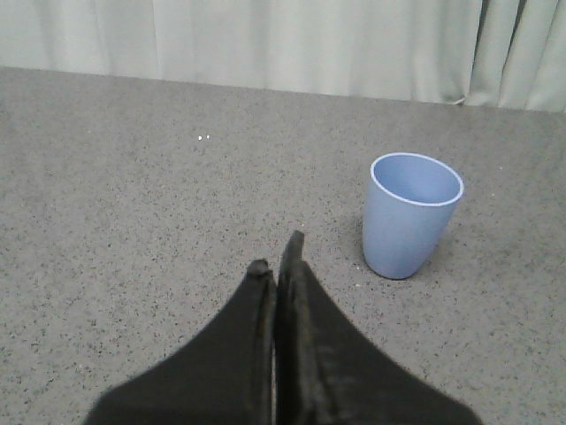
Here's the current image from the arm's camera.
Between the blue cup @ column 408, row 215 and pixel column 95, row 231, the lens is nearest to the blue cup @ column 408, row 215.
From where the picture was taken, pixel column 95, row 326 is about 0.359m away.
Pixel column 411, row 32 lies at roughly 0.687m from the camera.
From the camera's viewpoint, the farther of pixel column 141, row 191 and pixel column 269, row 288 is pixel column 141, row 191.
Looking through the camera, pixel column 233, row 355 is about 0.072m away.
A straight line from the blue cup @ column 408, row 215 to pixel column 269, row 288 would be 0.268m long.
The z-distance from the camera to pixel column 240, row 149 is 0.593m.
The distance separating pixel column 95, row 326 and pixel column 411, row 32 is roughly 0.605m.
